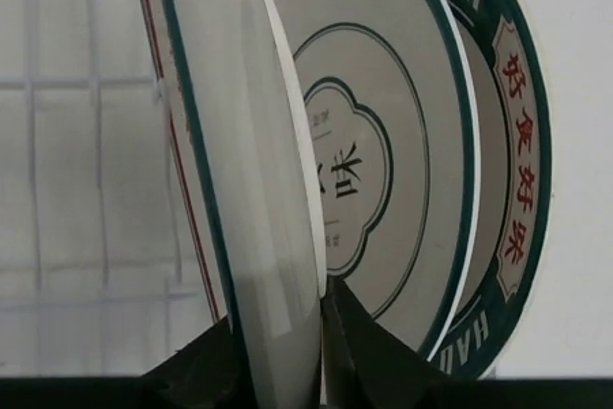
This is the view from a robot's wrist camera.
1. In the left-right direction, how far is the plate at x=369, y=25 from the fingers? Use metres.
right: 0.024m
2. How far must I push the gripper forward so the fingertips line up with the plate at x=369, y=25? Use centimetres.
~8.3cm
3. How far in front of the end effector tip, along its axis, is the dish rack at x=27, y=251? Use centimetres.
~8.7cm
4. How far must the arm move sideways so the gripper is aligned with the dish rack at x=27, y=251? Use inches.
left: 5.6in
